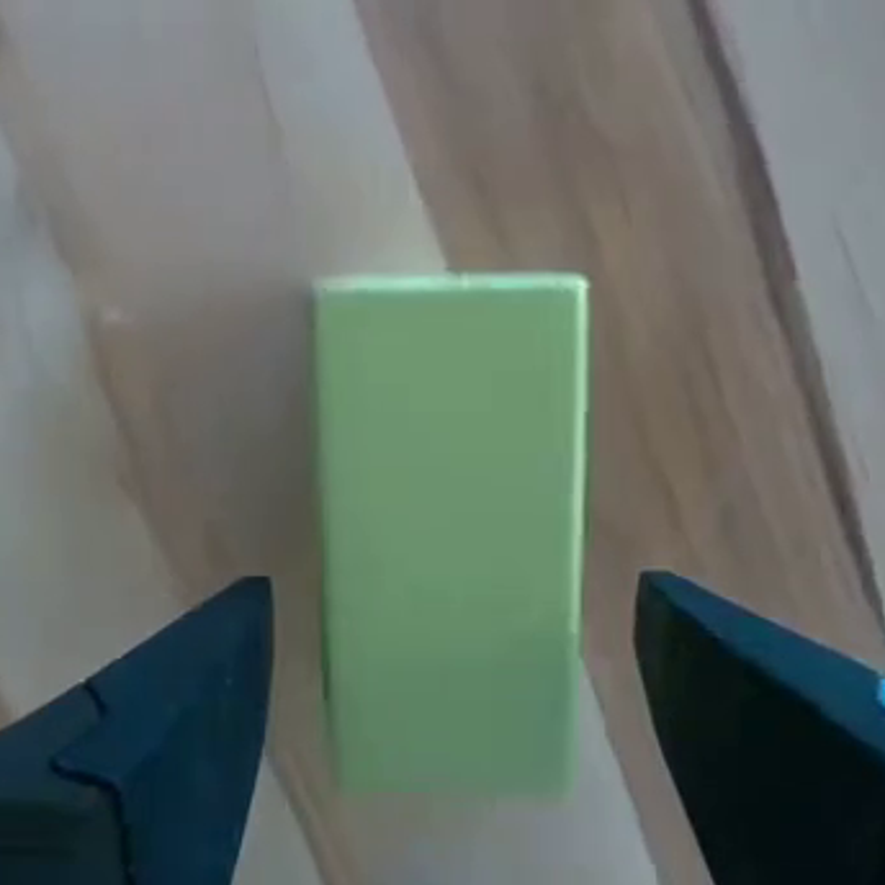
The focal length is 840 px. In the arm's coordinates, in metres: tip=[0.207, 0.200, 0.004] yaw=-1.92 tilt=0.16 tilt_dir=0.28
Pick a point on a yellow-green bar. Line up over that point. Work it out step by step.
Yellow-green bar: at (451, 528)
Spot straight below the gripper: (461, 608)
Offset right in the picture ~ -0.001 m
Offset up in the picture ~ 0.015 m
Picture right, in the arm's axes = (cos(yaw), sin(yaw)) = (cos(-1.92), sin(-1.92)) = (-0.342, -0.940)
Picture up, in the arm's axes = (-sin(yaw), cos(yaw)) = (0.940, -0.342)
Move = offset right * picture right + offset up * picture up = -0.001 * (-0.342, -0.940) + 0.015 * (0.940, -0.342) = (0.014, -0.004) m
Goal = tip + move = (0.207, 0.200) + (0.014, -0.004) = (0.221, 0.196) m
Length of the move = sqrt(0.014**2 + (-0.004)**2) = 0.015 m
Lined up already (within 0.02 m)? 0.015 < 0.02, so yes
